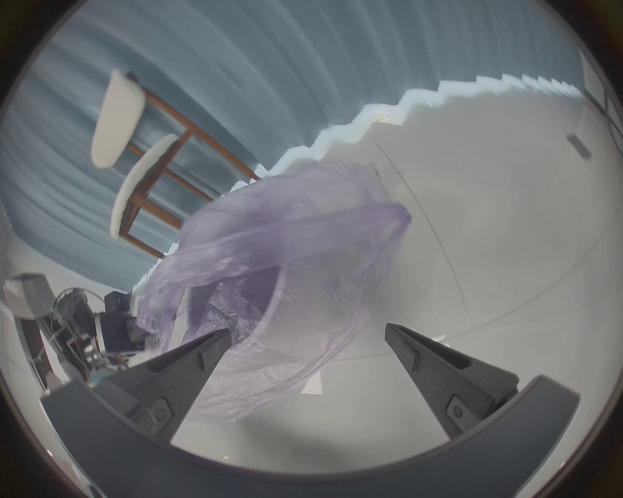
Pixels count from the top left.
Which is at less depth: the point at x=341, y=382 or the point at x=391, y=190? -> Comparing the point at x=341, y=382 with the point at x=391, y=190, the nearer to the camera is the point at x=341, y=382.
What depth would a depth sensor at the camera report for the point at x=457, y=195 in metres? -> The distance between the camera and the point at x=457, y=195 comes out to 0.296 metres.
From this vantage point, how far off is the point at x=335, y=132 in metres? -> Measured from the camera, the point at x=335, y=132 is 0.612 metres away.
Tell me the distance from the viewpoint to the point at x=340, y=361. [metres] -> The image puts the point at x=340, y=361 at a depth of 0.302 metres.
